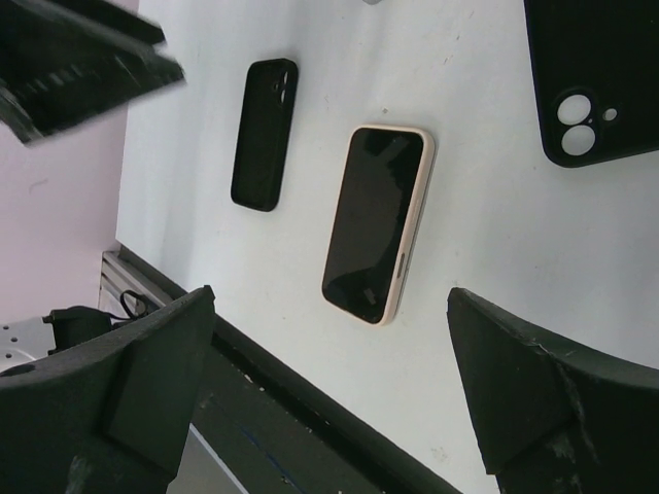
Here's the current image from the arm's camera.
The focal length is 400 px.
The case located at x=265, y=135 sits 16.3 inches from the camera.
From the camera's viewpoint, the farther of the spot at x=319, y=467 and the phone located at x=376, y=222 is the spot at x=319, y=467.
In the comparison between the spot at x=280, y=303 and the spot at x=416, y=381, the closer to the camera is the spot at x=416, y=381.
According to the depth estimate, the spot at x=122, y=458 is 3.4 inches from the camera.
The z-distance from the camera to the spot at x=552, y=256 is 9.1 inches.
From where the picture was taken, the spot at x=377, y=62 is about 12.6 inches away.
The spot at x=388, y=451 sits 12.4 inches from the camera.
